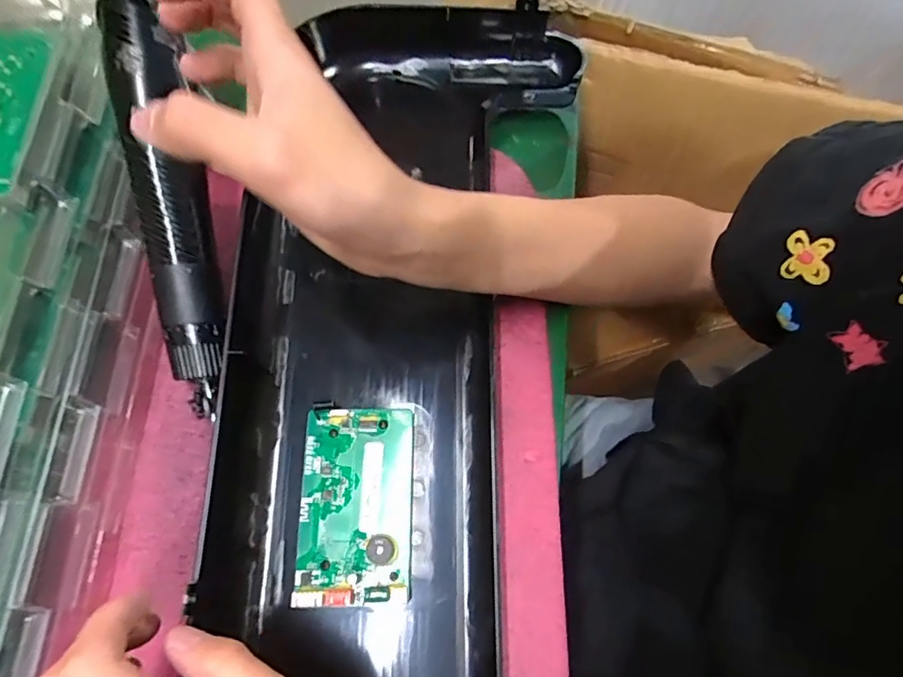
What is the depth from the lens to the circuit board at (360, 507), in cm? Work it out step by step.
Opposite edges: (357, 408), (349, 607)
Physical span parallel to the image plane ≈ 11.1 cm
Span in pixels = √((357 − 349)² + (607 − 408)²) = 199 px
Focal length ≈ 520 px
Distance = focal length × physical span / span in pixels = 520 × 11.1 / 199 = 29.0 cm
